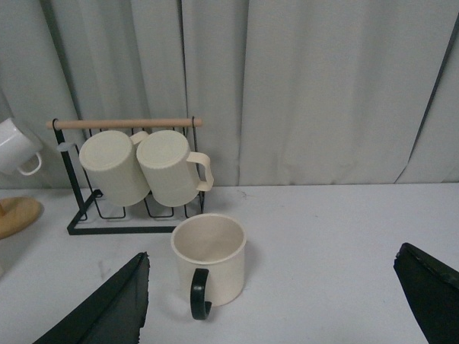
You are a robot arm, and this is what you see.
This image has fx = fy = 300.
How far must the end effector travel sideways and vertically to aim directly at the cup?
(A) right: 5.0 centimeters, down: 24.6 centimeters
(B) right: 5.0 centimeters, up: 24.6 centimeters
(C) left: 5.0 centimeters, down: 24.6 centimeters
(D) left: 5.0 centimeters, up: 24.6 centimeters
Answer: (C) left: 5.0 centimeters, down: 24.6 centimeters
Looking down the gripper's axis, how far ahead of the tips is the cup?
(A) 9.2 centimeters
(B) 15.6 centimeters
(C) 26.6 centimeters
Answer: (C) 26.6 centimeters
left or right of the jaws: the wooden bar
(A) left
(B) right
Answer: (A) left
Forward distance along the approach axis, fingertips to the wooden bar?
(A) 285.9 centimeters
(B) 147.2 centimeters
(C) 39.0 centimeters
(D) 75.8 centimeters
Answer: (C) 39.0 centimeters
